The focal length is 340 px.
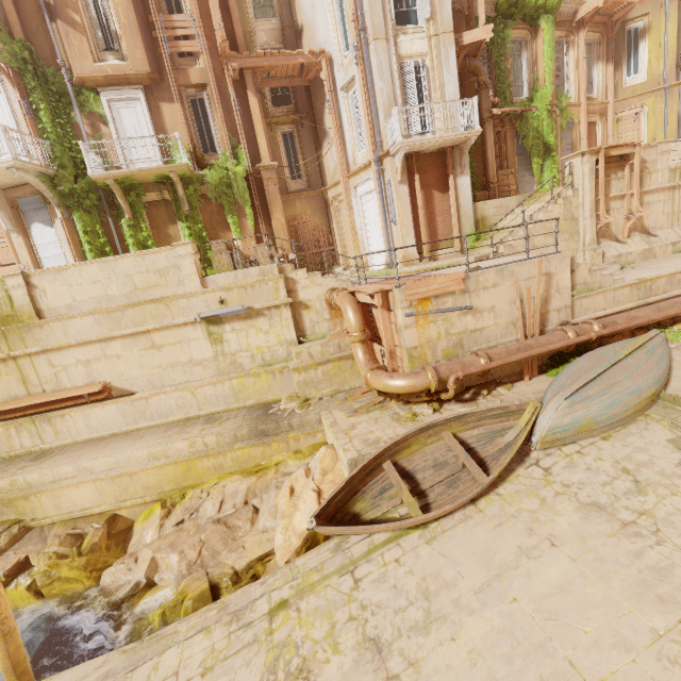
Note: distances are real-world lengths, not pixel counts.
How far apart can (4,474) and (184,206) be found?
11.4 metres

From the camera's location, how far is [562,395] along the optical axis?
721 cm

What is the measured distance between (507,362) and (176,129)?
53.7ft

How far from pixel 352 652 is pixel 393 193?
13.9 meters

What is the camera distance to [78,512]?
991 cm

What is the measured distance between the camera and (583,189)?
1302cm

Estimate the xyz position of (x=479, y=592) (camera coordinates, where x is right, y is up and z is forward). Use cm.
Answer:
(219, -398, 538)

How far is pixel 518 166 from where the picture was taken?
18.3 meters

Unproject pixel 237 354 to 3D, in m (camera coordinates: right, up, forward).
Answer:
(-3.51, -0.49, 11.65)

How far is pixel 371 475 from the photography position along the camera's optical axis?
301 inches

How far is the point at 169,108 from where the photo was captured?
14773 mm

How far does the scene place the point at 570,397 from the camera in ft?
23.6

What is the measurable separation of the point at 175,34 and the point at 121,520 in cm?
1872

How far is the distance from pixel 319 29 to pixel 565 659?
2151 cm

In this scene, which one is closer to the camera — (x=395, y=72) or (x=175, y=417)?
(x=175, y=417)

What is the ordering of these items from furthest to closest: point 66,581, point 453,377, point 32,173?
point 32,173
point 66,581
point 453,377

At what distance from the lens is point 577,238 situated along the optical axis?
531 inches

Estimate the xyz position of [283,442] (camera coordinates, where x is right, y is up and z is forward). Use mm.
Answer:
(-1706, -3045, 10203)

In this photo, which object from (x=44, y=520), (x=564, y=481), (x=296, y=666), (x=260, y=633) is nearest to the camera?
(x=296, y=666)

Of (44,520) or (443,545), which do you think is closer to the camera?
(443,545)

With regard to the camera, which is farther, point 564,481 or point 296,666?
point 564,481

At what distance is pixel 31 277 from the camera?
34.8 feet

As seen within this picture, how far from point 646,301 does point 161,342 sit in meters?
15.7
